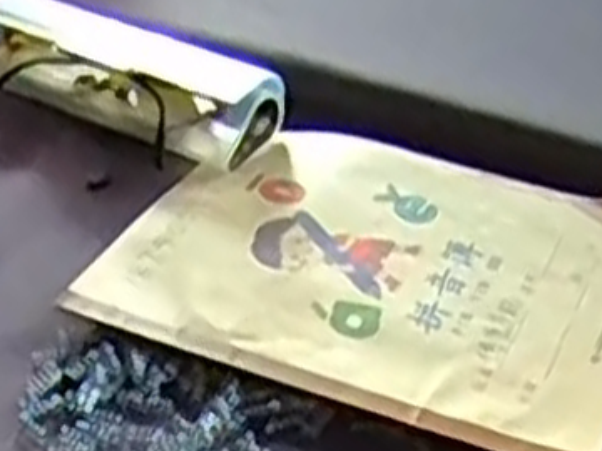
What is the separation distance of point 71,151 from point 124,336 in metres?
0.139

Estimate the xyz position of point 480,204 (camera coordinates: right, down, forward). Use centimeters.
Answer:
(7.6, -0.9, 52.2)

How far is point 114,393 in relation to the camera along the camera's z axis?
0.451 meters

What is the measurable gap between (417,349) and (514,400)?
0.140 ft

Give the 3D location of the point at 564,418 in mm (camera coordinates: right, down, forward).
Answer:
(91, 67, 424)

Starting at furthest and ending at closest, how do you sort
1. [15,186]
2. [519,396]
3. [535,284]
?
[15,186] → [535,284] → [519,396]

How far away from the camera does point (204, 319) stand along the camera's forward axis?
46.5 cm

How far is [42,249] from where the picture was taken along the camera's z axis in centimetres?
51.4

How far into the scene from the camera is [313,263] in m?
0.494

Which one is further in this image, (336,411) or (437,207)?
(437,207)

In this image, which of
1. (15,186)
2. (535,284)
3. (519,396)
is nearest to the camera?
(519,396)

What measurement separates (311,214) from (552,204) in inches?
3.98

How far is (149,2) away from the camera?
0.659 meters

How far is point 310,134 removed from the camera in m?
0.557

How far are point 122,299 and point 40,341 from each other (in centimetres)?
3.4

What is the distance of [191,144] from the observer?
0.561 metres

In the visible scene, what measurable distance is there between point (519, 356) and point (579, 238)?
74mm

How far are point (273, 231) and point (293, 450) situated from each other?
0.353ft

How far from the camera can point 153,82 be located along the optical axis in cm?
56.7

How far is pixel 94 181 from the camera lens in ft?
1.831

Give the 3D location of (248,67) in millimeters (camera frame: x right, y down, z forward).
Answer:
(-23, -70, 553)

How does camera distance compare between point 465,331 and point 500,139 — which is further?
point 500,139
